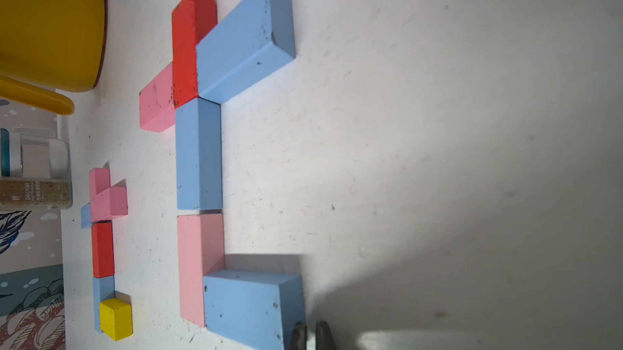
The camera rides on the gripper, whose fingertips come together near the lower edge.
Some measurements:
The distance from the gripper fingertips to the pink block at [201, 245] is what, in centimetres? 7.7 centimetres, roughly.
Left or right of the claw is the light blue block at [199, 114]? It's left for the light blue block at [199, 114].
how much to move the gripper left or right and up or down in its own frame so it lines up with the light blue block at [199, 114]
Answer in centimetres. You'd move 6.4 centimetres left and 7.1 centimetres up.
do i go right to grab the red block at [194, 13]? No.
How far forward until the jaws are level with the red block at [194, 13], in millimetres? It's 101 millimetres.
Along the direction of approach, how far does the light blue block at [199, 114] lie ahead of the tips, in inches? About 2.9 inches.
